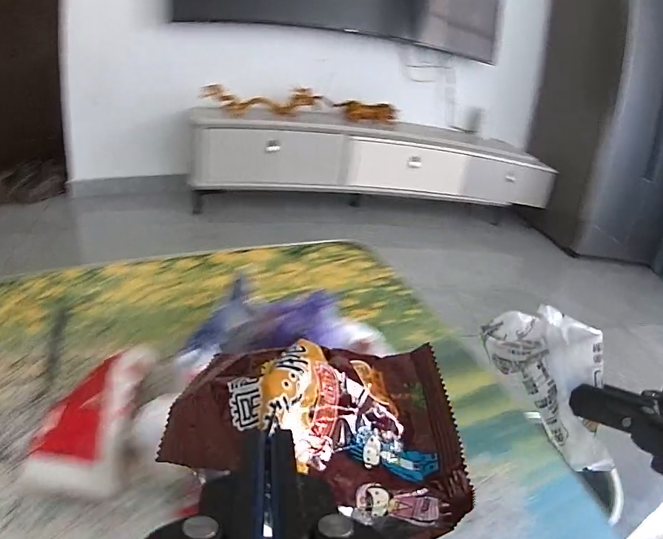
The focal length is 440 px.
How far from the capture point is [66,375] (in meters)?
0.308

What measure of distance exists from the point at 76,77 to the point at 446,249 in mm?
1794

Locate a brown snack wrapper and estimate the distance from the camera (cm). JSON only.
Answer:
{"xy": [345, 423], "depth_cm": 14.7}

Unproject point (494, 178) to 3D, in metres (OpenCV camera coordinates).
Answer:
(0.820, -0.467, 2.055)

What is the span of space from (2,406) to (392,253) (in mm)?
1513

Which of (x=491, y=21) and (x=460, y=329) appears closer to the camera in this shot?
(x=460, y=329)

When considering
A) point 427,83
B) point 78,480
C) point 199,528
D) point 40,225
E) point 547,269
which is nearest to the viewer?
point 199,528

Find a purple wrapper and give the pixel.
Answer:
(274, 316)

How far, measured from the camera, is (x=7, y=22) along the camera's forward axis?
1724 mm

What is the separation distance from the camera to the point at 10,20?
1.723 metres

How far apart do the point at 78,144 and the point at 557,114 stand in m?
2.439

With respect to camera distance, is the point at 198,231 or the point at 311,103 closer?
the point at 198,231

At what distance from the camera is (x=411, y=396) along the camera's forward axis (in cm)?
16.9

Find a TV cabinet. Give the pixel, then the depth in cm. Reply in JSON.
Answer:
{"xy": [365, 161], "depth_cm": 184.7}

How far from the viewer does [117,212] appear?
1.695 meters

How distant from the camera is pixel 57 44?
1899mm

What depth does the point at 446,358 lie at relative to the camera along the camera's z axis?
40.5 centimetres

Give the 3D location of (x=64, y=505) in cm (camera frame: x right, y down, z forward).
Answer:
(-16.8, 14.8, 20.8)

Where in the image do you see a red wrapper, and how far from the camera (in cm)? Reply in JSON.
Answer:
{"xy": [82, 423], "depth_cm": 23.5}

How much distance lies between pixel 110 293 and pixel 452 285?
1.306 meters

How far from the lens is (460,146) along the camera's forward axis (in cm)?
193.8
